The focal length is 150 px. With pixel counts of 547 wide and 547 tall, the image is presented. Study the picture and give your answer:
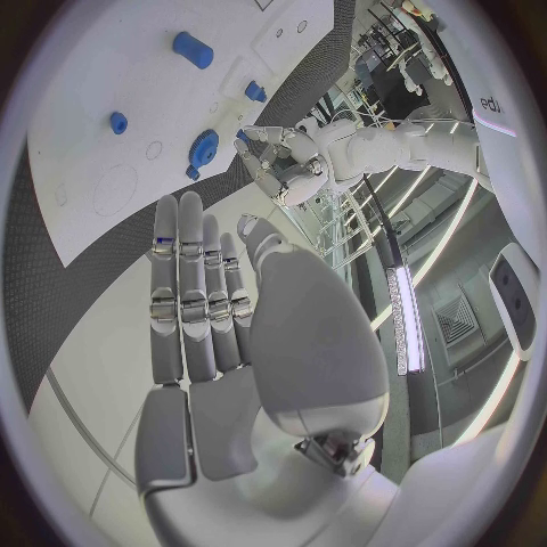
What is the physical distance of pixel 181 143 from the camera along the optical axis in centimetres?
17.6

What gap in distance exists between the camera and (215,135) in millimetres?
215

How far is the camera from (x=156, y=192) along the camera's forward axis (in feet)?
0.665

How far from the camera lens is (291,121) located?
0.461m

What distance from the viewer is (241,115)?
0.776ft

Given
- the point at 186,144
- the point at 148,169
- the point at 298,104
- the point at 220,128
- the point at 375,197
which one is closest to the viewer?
the point at 148,169

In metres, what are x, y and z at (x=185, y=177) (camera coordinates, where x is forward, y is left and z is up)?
(0.249, 0.160, 0.148)

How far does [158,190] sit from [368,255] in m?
2.971

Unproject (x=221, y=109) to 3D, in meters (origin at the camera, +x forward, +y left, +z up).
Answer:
(0.187, 0.075, 0.210)

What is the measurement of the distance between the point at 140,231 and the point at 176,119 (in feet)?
0.612

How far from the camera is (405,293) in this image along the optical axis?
1.529 feet

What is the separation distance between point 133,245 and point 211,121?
0.780ft

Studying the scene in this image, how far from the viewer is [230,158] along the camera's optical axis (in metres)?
0.355

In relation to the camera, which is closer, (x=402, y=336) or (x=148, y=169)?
(x=148, y=169)

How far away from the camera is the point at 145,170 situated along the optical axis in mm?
151

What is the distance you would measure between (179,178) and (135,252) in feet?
0.526

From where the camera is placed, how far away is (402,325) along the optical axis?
0.432 metres

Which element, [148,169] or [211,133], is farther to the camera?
[211,133]

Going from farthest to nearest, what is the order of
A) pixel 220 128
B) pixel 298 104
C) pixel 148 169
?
pixel 298 104 > pixel 220 128 > pixel 148 169

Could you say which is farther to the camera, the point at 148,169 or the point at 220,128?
the point at 220,128

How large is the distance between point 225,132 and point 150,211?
184 millimetres

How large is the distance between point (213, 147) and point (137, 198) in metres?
0.144

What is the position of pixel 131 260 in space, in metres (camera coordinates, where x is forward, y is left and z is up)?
(0.257, 0.299, 0.022)
